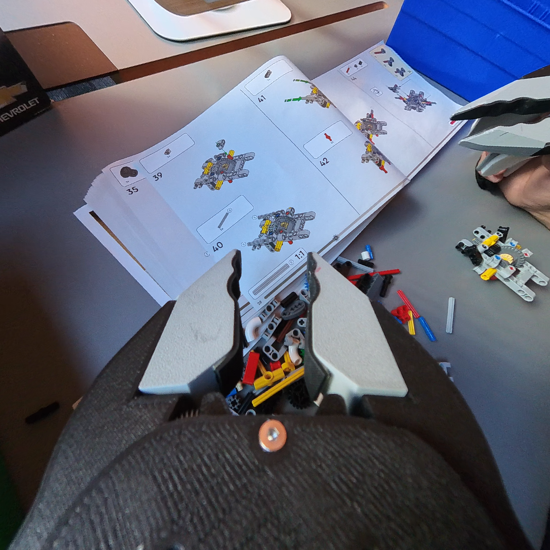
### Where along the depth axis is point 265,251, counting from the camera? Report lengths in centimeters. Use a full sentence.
The depth of point 265,251 is 20.8 cm.

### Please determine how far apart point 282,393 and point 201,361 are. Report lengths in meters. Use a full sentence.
The actual distance between point 282,393 and point 201,361 is close to 0.133 m.

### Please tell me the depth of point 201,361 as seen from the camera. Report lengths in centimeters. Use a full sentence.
Looking through the camera, point 201,361 is about 7.0 cm away.

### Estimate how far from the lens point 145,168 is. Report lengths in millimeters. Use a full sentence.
Point 145,168 has a depth from the camera of 225 mm.

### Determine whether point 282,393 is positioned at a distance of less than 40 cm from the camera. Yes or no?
Yes

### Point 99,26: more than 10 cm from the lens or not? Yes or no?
Yes

